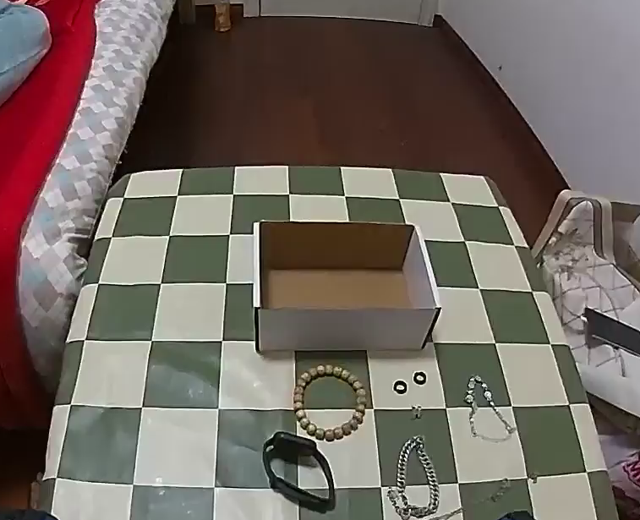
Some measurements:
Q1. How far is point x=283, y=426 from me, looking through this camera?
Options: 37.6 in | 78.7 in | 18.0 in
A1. 18.0 in

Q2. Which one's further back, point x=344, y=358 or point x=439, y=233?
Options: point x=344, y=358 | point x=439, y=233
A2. point x=439, y=233

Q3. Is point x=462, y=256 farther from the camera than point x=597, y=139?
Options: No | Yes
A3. No

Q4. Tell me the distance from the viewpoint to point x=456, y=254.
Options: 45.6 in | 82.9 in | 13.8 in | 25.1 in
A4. 25.1 in

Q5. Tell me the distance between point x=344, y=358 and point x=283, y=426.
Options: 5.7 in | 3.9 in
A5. 3.9 in

